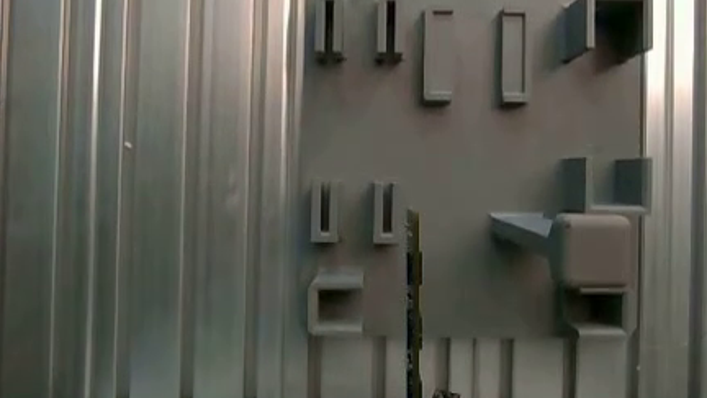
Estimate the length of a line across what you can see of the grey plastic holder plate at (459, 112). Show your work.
True size ≈ 19.0 cm
Opposite edges: (302, 157), (613, 164)
Size in the image = sqrt((613 - 302)^2 + (164 - 157)^2) = 311 px
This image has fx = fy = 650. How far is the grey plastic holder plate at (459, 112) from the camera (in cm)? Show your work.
Distance = focal length * true size / size in the image = 650 * 19.0 / 311 = 39.7 cm
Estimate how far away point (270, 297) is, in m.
0.399
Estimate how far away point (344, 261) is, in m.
0.395
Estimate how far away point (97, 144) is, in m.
0.400
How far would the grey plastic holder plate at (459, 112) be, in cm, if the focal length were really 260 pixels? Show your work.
Distance = focal length * true size / size in the image = 260 * 19.0 / 311 = 15.9 cm
